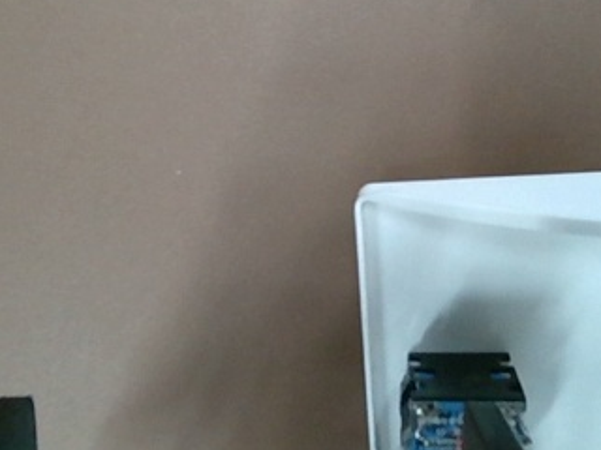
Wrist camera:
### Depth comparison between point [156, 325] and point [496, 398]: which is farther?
Point [156, 325].

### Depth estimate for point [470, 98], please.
11.2in.

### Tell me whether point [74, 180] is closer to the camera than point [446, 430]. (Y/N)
N.

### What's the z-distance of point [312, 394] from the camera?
13.2in.

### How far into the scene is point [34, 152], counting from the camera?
12.1in.

